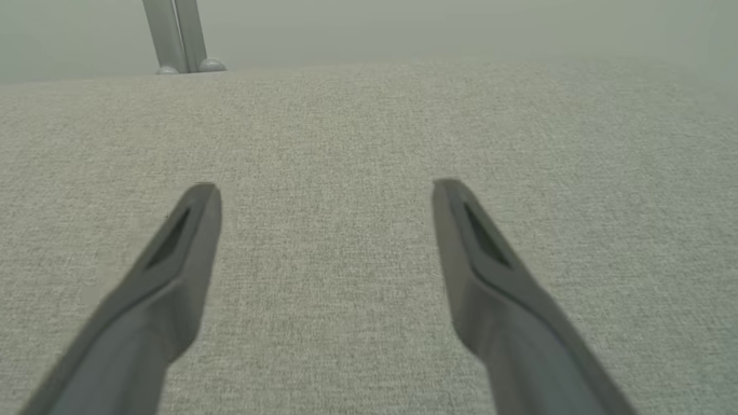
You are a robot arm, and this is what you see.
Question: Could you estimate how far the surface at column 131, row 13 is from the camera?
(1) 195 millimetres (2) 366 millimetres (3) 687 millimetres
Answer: 3

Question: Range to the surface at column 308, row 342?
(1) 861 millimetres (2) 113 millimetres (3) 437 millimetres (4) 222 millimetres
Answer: 4

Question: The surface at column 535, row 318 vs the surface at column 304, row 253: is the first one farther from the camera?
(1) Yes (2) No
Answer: 2

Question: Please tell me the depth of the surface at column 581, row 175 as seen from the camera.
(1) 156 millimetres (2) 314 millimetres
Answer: 2

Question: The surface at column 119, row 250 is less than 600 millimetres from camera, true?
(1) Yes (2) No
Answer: 1

